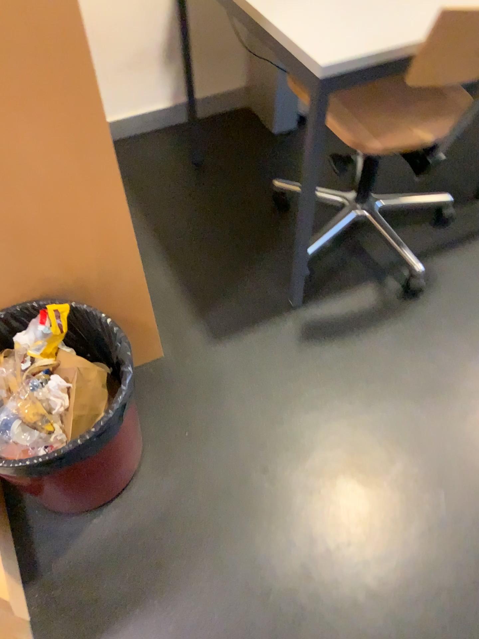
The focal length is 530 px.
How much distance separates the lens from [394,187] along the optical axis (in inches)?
71.9

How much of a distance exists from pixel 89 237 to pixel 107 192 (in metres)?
0.11

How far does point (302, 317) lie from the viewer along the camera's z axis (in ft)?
5.06

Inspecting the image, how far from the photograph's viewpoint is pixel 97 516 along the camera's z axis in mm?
1202

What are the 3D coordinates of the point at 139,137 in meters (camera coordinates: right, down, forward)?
(-0.39, -0.69, 2.07)

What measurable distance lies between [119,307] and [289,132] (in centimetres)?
118

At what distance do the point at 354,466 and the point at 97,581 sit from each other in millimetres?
627

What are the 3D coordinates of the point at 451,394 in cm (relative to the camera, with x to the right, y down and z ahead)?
(55, 21, 138)

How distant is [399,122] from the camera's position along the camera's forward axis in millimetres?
1337

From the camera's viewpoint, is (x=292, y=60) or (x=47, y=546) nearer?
(x=292, y=60)

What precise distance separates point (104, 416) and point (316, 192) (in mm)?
1056

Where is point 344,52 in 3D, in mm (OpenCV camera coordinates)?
(204, -502, 1021)

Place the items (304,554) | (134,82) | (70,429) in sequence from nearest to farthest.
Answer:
1. (70,429)
2. (304,554)
3. (134,82)

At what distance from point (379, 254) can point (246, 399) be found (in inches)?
26.5

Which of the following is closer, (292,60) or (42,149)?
(42,149)

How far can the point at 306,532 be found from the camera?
1.18 metres

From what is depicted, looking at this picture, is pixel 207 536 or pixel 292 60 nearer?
pixel 292 60

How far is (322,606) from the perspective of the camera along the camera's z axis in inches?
42.9

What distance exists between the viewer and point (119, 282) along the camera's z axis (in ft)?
3.92

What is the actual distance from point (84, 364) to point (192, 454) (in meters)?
0.40

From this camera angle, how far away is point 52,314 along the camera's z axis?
108cm

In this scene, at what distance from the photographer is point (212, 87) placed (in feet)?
6.93

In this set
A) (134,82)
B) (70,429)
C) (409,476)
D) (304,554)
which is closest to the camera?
(70,429)
